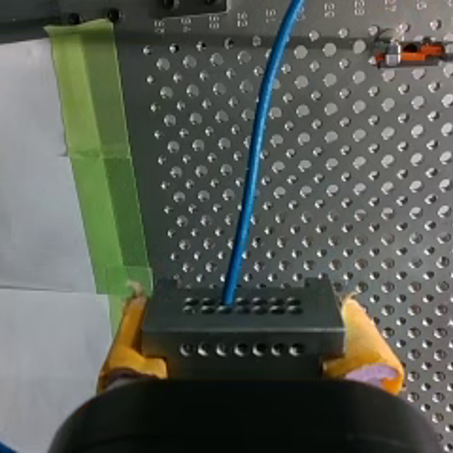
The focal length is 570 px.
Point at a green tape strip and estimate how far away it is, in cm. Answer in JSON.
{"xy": [83, 44], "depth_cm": 41.9}
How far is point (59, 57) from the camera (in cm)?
42.6
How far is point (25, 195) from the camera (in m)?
0.470
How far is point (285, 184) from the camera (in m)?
0.432
